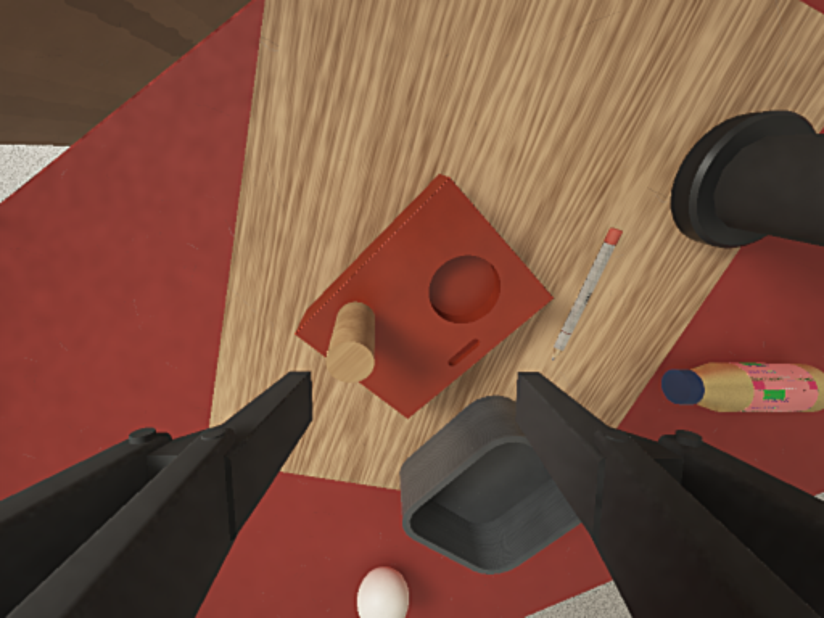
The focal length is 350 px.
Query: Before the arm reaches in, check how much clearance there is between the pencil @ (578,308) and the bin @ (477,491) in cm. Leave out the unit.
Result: 5.2
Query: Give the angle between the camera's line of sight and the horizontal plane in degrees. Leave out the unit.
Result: 66
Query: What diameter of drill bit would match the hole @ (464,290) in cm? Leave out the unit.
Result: 4.8
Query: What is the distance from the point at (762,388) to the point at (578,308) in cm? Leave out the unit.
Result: 17.3
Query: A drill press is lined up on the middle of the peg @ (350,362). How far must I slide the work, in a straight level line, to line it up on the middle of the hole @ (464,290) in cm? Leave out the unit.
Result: 7.4
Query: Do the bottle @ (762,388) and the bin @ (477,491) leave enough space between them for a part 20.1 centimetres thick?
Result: Nope
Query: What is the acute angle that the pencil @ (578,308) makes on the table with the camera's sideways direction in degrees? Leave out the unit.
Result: 75
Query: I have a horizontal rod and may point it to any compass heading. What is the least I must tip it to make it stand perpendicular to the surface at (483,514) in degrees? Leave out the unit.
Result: 89
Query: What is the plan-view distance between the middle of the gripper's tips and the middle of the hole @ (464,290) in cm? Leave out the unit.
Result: 4.3
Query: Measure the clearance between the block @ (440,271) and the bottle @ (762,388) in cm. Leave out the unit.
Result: 16.0
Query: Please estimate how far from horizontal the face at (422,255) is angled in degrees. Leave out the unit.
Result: 0
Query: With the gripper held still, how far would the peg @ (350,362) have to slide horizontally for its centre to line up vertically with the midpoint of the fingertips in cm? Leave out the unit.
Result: 3.5
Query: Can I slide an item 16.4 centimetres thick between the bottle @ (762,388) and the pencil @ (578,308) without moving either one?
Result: Nope
